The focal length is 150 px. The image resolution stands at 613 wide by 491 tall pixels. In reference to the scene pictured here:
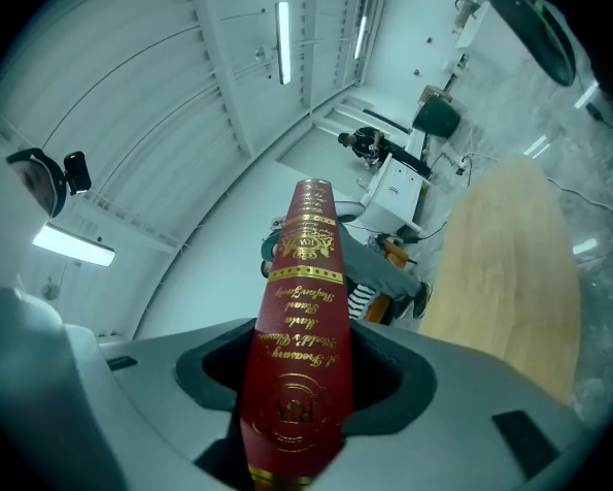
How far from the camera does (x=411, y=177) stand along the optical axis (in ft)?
6.316

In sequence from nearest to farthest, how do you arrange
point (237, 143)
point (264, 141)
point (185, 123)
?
1. point (185, 123)
2. point (237, 143)
3. point (264, 141)

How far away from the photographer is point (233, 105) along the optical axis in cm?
141.9

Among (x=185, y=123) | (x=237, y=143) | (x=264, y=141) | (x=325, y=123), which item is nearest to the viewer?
(x=185, y=123)

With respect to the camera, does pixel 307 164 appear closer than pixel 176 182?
No

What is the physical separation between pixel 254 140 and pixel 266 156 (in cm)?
34.7

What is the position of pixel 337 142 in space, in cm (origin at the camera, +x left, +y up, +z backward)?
(-65.0, 212.6, -282.9)

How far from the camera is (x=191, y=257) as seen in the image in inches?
80.48

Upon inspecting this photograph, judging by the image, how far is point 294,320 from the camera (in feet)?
0.244

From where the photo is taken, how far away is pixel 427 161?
2.401 metres

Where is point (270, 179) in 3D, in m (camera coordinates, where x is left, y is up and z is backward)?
(0.598, 1.088, -2.416)

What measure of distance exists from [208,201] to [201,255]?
0.829 m

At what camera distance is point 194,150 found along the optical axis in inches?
59.84

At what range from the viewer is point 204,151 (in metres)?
1.665

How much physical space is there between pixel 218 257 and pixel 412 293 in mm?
2333

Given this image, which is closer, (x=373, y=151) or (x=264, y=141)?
(x=373, y=151)

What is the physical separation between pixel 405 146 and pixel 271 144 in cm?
298.6

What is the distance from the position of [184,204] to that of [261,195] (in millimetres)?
1167

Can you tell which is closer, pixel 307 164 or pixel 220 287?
pixel 220 287

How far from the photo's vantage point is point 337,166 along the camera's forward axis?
2.594 meters

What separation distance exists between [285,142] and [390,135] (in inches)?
101.08

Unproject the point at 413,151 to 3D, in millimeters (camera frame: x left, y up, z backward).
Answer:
(-2356, 2048, -2678)

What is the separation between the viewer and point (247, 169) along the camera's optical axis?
247.6 centimetres
